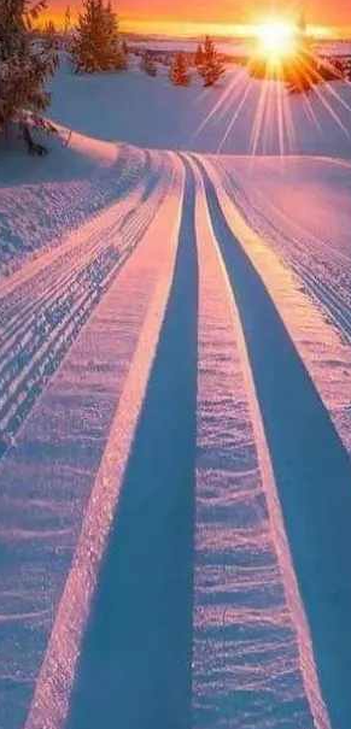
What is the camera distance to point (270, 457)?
4185 mm

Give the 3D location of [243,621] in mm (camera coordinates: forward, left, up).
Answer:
(2895, -241, -912)

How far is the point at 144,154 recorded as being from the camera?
2495cm

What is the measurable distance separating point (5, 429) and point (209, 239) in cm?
693

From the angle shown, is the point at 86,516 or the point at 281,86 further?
the point at 281,86

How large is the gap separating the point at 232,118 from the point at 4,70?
1363 inches

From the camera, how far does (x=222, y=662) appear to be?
2.70 metres

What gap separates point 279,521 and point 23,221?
8.58 m

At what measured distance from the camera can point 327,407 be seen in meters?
4.82

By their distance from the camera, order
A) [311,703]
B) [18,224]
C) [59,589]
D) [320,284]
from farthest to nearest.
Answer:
[18,224] → [320,284] → [59,589] → [311,703]

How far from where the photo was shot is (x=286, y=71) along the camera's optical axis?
203 feet

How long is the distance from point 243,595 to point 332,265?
729cm

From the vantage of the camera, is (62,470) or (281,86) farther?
(281,86)

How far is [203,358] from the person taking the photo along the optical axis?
5.64m

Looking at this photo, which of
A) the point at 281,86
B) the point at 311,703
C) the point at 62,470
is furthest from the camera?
the point at 281,86

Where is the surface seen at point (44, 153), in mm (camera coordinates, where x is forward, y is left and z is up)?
(18940, 3173, 5086)

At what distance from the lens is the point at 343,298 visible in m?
7.95

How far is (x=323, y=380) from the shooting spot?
5.30m

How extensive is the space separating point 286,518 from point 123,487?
30.5 inches

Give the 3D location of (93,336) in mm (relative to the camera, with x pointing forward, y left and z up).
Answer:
(6103, 628, 214)

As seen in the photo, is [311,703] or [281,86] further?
[281,86]

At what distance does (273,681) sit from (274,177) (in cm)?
2003

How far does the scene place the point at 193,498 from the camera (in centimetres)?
372
